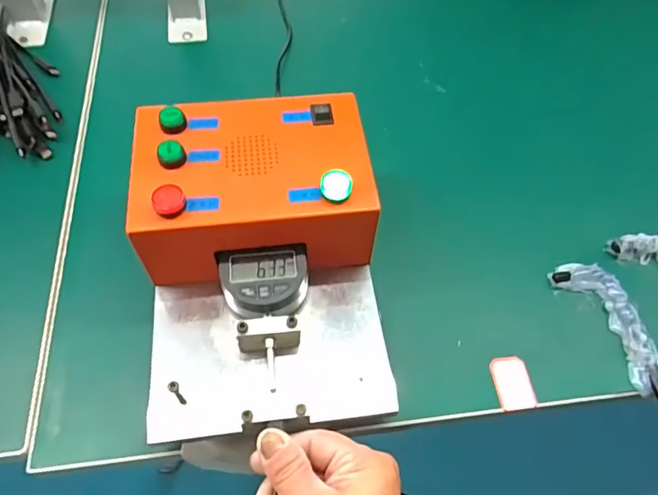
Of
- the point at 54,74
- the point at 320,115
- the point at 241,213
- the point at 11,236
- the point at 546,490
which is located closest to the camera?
the point at 241,213

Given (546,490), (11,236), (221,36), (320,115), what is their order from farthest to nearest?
(546,490), (221,36), (11,236), (320,115)

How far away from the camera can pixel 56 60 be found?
1.658 ft

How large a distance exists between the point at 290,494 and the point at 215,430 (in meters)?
0.072

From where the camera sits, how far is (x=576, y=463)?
4.062 ft

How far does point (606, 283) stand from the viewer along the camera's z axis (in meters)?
0.380

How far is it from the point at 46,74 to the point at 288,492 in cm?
44.7

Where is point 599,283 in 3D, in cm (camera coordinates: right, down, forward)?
(20.3, 2.7, 38.2)

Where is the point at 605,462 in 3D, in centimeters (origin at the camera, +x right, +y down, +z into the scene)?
(64.9, 50.5, 119.5)

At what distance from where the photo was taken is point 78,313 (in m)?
0.365

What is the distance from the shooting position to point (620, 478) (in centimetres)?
116.9

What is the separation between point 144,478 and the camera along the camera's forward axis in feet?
1.467

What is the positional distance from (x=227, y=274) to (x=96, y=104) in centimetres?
26.6

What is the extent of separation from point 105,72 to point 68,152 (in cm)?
11.1

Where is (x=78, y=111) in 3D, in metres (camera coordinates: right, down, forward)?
(-0.231, -0.125, 0.467)

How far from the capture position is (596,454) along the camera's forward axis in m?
1.214

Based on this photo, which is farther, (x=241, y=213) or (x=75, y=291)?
(x=75, y=291)

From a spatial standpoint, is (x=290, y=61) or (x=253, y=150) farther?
(x=290, y=61)

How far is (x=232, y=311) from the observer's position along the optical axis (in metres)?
0.338

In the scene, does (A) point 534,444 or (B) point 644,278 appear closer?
(B) point 644,278

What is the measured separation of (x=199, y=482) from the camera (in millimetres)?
464

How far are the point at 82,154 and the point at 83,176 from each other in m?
0.027

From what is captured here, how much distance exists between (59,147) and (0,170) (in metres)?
0.049
